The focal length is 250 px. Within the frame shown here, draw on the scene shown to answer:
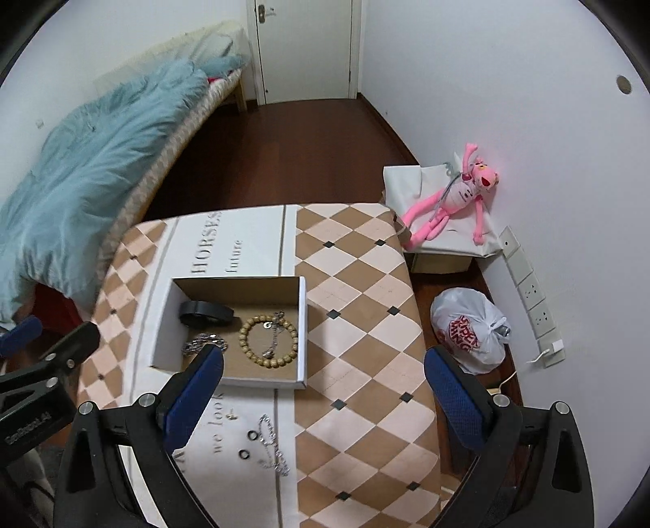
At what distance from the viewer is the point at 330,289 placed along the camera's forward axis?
1.179ft

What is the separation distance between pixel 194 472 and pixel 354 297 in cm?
33.2

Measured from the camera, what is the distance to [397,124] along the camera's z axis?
4.349 feet

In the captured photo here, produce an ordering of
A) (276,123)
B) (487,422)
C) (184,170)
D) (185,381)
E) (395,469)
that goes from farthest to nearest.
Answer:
1. (276,123)
2. (184,170)
3. (395,469)
4. (185,381)
5. (487,422)

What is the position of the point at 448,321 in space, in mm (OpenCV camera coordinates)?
(368, 133, 665)

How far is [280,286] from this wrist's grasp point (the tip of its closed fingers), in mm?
182

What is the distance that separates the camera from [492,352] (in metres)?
0.59

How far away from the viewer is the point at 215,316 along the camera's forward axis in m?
0.29

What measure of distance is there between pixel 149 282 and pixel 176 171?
1350mm

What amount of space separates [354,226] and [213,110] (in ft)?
3.98

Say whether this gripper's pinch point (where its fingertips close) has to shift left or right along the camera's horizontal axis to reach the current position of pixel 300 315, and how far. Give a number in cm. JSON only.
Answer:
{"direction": "left", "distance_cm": 2.5}

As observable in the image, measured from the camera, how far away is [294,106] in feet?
6.09

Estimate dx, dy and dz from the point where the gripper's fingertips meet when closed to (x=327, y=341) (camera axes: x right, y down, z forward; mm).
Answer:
(4, 47, 189)

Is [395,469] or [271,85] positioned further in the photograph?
[271,85]

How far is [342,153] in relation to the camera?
53.57 inches

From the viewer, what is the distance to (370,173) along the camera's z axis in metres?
1.25

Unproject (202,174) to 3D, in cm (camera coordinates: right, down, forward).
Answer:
(-72.0, -61.1, 128.7)

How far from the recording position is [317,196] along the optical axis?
1147 mm

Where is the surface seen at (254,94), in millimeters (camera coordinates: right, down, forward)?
(-635, -1681, 1802)

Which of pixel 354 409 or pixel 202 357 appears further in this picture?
pixel 354 409

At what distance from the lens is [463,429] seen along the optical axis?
66 mm

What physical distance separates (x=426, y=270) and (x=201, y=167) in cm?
140.6

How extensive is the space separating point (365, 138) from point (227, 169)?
91.5 centimetres

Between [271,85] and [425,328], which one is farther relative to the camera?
[271,85]

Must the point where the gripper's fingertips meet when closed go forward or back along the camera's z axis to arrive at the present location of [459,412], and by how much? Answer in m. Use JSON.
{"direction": "back", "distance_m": 0.057}

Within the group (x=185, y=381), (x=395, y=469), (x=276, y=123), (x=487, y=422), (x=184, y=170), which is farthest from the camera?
(x=276, y=123)

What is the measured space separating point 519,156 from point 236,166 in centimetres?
138.1
